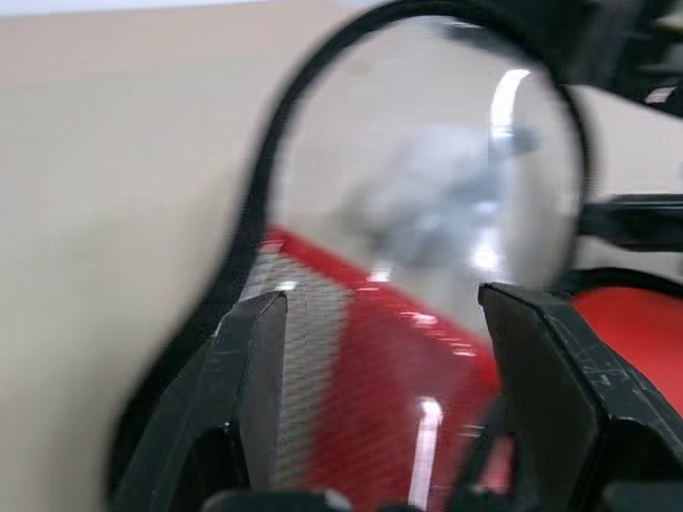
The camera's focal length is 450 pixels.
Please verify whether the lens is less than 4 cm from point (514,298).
No
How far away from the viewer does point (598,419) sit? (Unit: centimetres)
~6.2 cm
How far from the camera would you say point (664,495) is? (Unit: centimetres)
~5.2 cm
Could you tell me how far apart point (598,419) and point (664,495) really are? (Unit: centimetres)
~1.1 cm
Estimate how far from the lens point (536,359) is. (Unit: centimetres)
~7.7 cm
